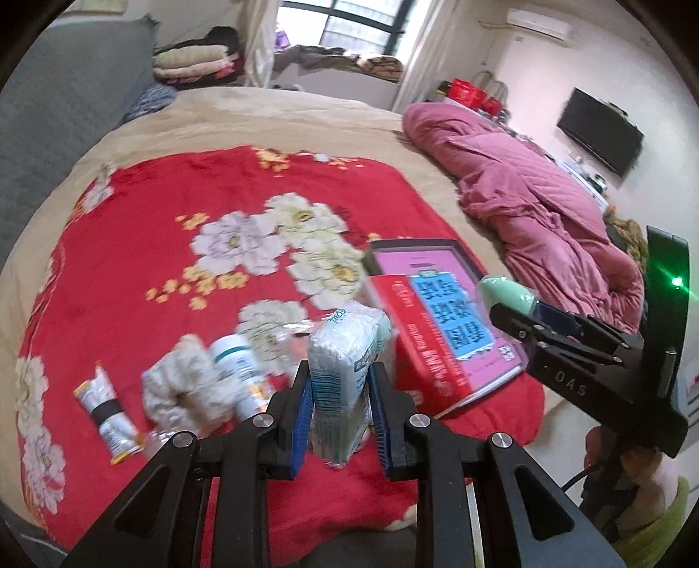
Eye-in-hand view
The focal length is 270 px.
Query: Which has the larger distance to the camera, pixel [189, 339] or pixel [242, 102]? Format: JSON
Result: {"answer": "pixel [242, 102]"}
Query: Determine whether pixel [211, 210] is located at a distance greater than 600 mm from the camera. Format: JSON
Result: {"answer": false}
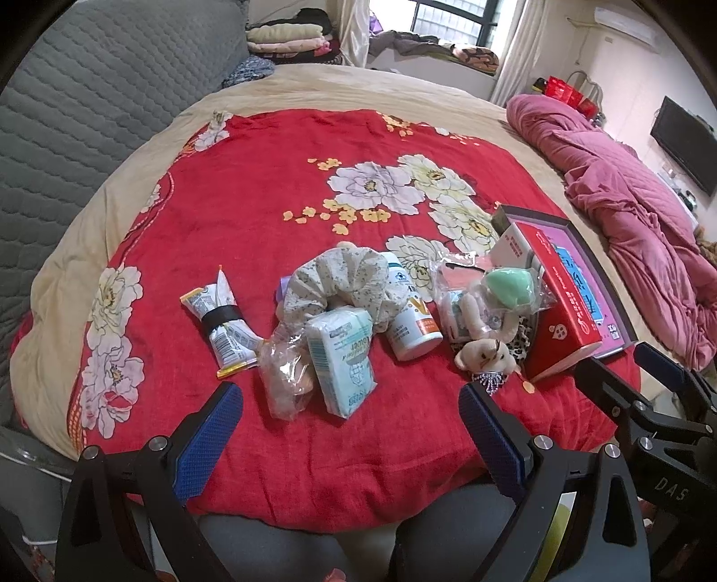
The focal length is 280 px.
Query: Which has the larger distance to the camera, pixel [313, 242] or pixel [338, 443]? Format: JSON
Result: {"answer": "pixel [313, 242]"}
Query: Determine whether pixel [447, 399] is located at a distance greater than 100 mm from the camera. Format: JSON
Result: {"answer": true}
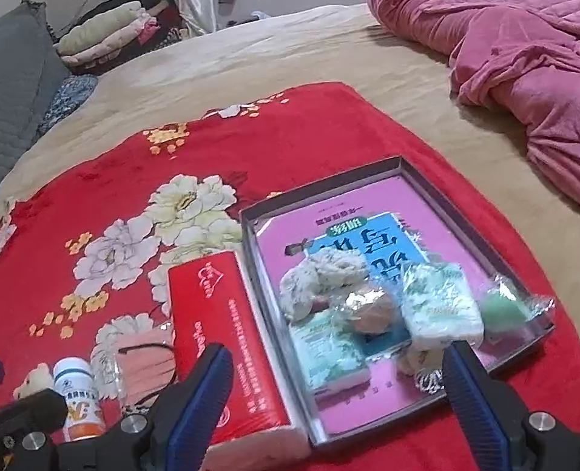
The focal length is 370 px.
Query: Which has the larger distance to the camera, pixel [445, 284] or pixel [446, 99]? Format: JSON
Result: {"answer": "pixel [446, 99]"}
Query: Determine whether pixel [249, 8] is located at a distance greater than 1000 mm from the camera. Format: JSON
Result: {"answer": true}
